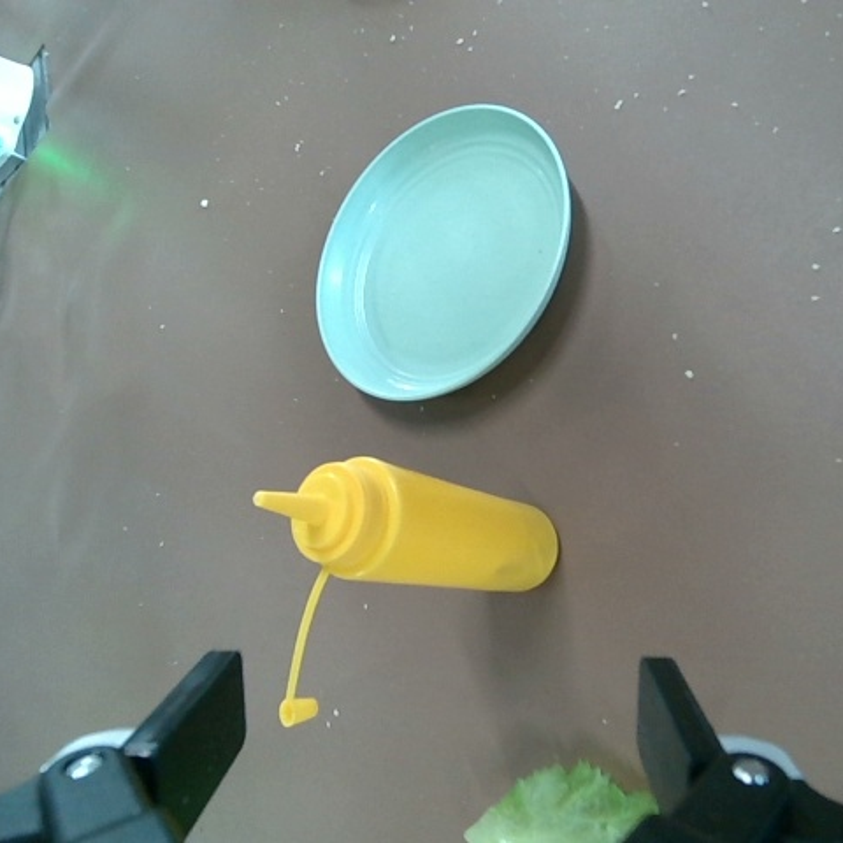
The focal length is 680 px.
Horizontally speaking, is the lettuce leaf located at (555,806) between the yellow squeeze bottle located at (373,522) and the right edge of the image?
yes
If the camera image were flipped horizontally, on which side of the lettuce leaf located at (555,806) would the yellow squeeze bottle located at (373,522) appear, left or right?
right
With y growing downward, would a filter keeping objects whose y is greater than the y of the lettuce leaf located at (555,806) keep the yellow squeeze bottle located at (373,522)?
no
